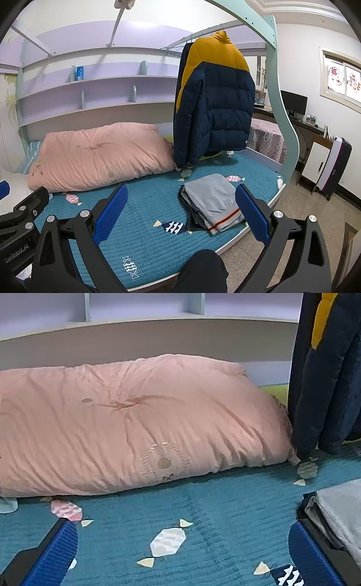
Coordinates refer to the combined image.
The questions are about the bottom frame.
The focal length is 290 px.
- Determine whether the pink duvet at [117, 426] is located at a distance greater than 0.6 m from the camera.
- yes
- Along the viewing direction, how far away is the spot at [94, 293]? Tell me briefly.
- Relative to the camera, the spot at [94, 293] sits at a depth of 106.3 cm.
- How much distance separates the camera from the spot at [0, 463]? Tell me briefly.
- In this image, the depth of the spot at [0, 463] is roughly 66.0 cm.
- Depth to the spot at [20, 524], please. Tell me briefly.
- From the lens, the spot at [20, 524] is about 67.2 cm away.
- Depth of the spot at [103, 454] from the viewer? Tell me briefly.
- In camera coordinates, the spot at [103, 454] has a depth of 73.2 cm.
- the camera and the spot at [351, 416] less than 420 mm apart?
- no
